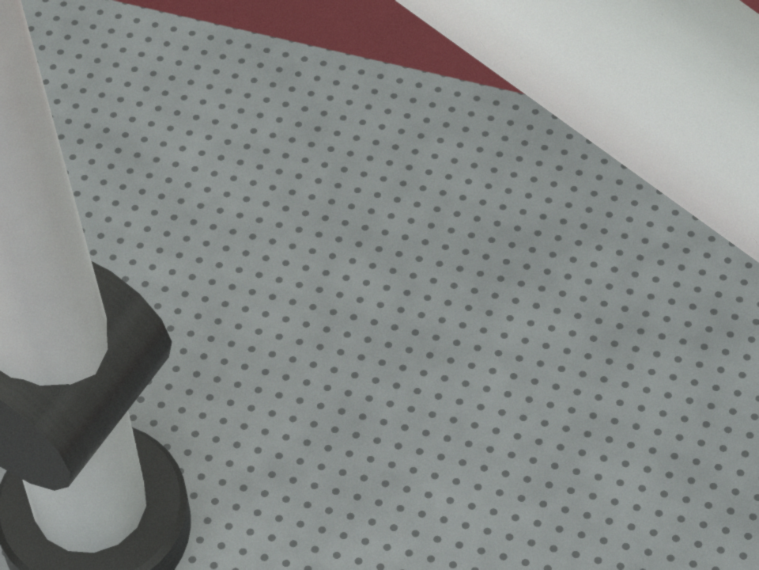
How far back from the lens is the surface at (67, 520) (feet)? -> 4.5 feet.
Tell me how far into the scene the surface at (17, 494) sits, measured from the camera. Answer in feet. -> 4.7 feet.
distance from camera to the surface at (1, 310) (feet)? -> 3.9 feet.
